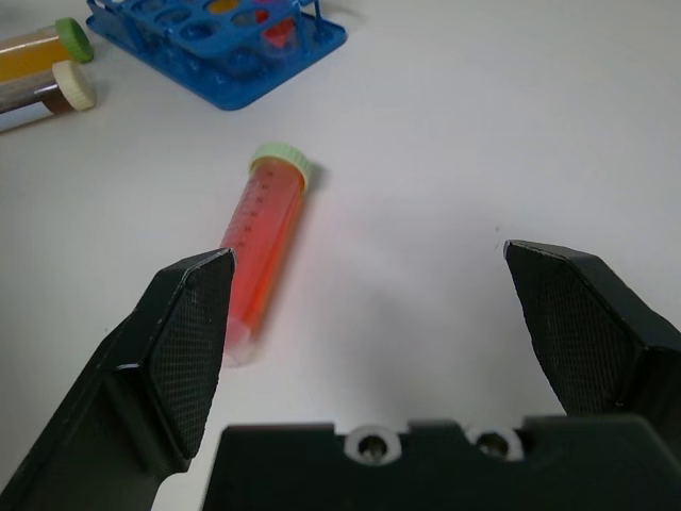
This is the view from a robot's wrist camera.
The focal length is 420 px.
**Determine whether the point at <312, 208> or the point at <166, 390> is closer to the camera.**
the point at <166, 390>

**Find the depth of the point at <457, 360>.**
16.9 cm

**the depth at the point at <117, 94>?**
33.2 cm

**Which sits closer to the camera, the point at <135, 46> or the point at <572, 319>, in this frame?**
the point at <572, 319>

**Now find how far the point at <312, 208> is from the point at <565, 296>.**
17.1 cm

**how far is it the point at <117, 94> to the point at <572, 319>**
36.4 cm

